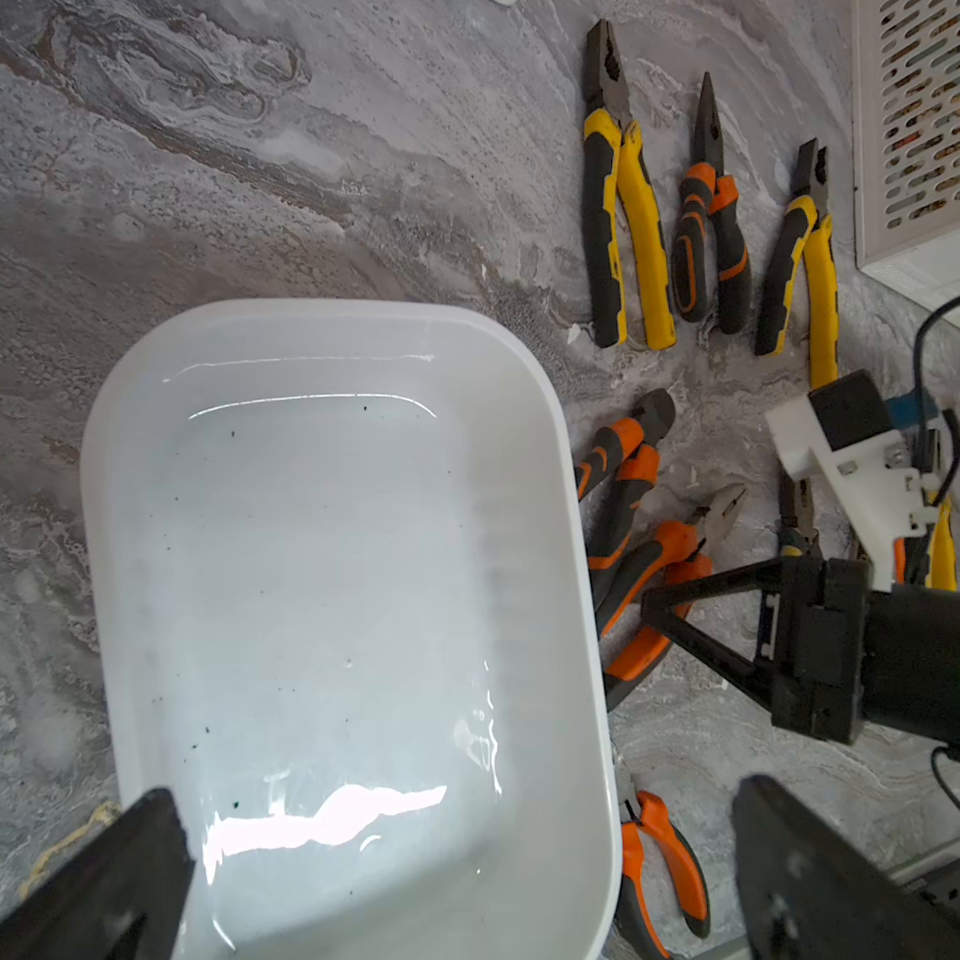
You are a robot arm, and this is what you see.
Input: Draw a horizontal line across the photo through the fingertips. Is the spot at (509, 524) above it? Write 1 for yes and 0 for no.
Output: 1
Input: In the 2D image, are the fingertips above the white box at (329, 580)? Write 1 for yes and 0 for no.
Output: 0
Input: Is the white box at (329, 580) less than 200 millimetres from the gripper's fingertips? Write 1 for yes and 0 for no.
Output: 1
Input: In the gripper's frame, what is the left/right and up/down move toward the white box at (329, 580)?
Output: left 54 millimetres / down 51 millimetres
